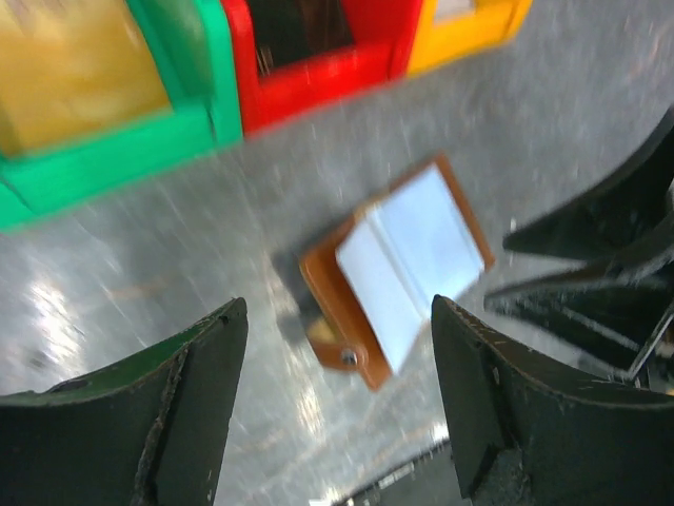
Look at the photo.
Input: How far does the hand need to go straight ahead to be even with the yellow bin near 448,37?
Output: 8.3 in
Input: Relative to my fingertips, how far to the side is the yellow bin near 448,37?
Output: right: 2.9 in
